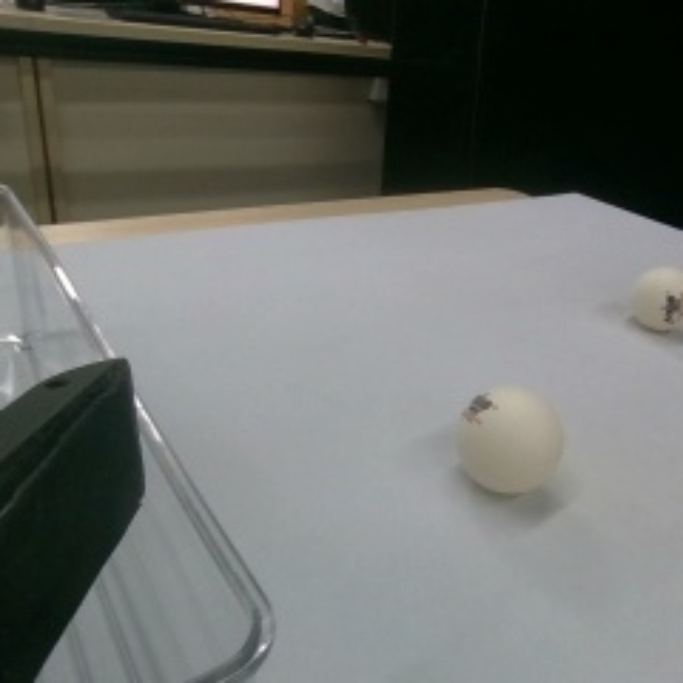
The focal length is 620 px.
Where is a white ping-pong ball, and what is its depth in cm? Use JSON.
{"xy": [510, 425], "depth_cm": 21.8}
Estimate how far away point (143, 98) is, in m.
1.437
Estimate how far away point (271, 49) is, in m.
1.491
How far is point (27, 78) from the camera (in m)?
1.284
